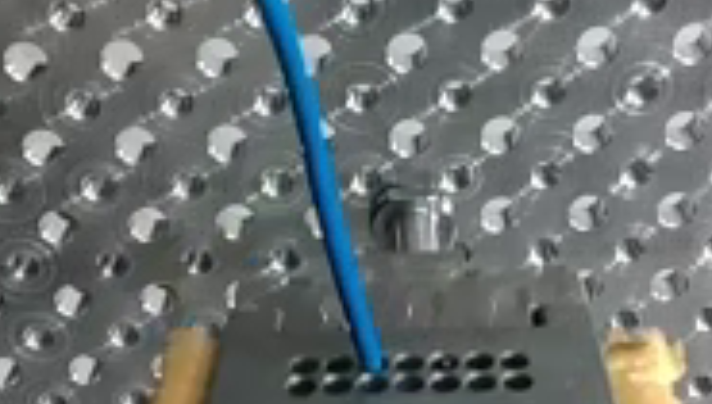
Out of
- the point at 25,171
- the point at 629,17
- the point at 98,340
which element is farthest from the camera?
the point at 98,340

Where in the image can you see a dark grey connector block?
(409, 402)

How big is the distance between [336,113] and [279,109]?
0.041 ft

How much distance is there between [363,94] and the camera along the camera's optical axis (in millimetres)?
248

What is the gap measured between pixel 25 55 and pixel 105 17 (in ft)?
0.07

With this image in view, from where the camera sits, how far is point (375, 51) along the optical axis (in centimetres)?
24.3

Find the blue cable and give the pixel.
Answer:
(259, 1)

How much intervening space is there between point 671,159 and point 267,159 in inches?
3.51

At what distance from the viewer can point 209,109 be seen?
25.0 cm

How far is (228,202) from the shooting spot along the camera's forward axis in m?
0.26

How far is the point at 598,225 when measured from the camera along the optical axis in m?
0.26

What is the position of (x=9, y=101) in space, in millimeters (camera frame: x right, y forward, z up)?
(-74, 250, 21)

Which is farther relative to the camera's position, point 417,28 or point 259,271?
point 259,271

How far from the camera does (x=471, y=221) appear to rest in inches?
10.30

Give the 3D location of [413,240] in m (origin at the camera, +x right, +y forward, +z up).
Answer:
(0.013, 0.251, -0.008)

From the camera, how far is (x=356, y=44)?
0.24 meters

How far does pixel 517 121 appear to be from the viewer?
249 millimetres

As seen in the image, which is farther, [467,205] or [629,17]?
[467,205]
